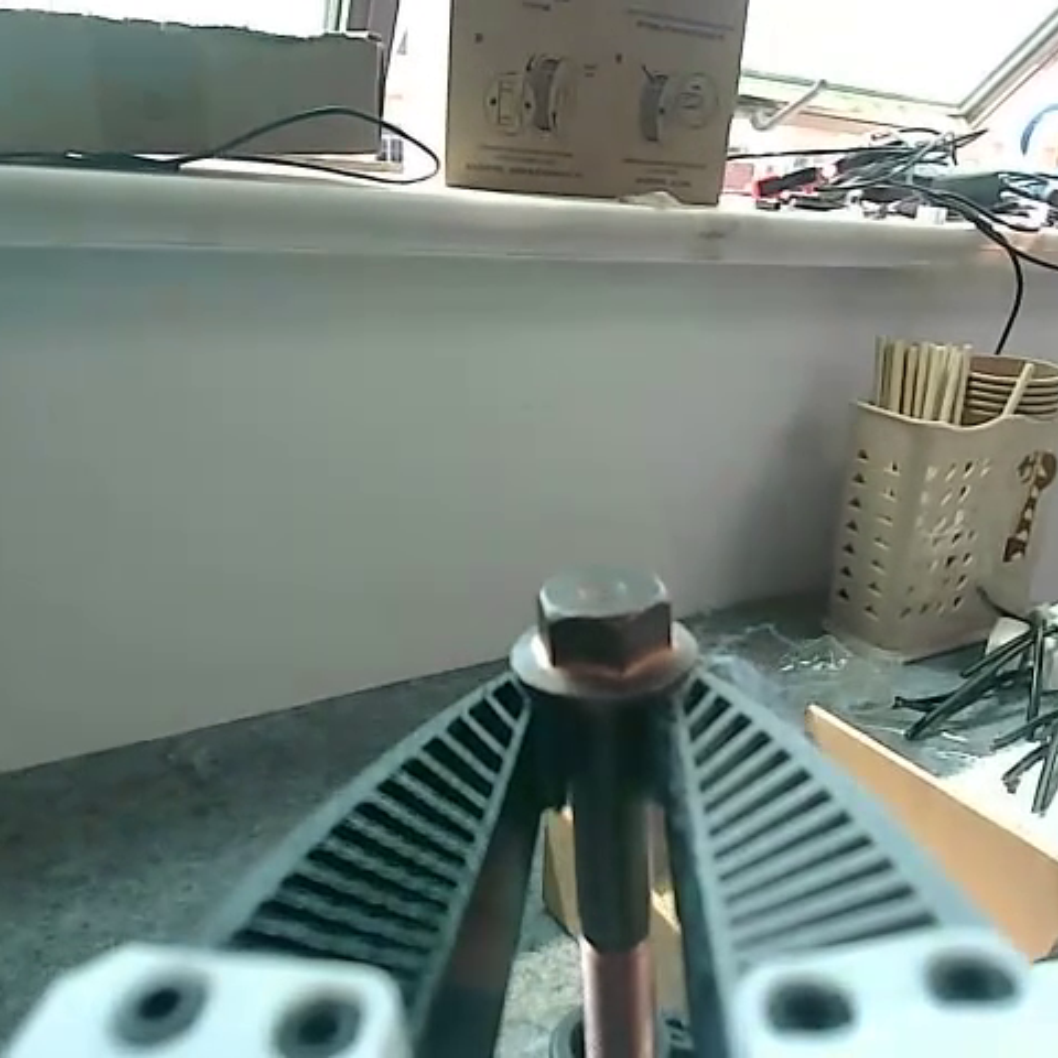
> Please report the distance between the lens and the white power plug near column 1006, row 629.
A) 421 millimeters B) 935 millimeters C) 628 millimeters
C
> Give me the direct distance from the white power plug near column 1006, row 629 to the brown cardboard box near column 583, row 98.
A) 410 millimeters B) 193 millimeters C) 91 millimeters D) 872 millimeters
A
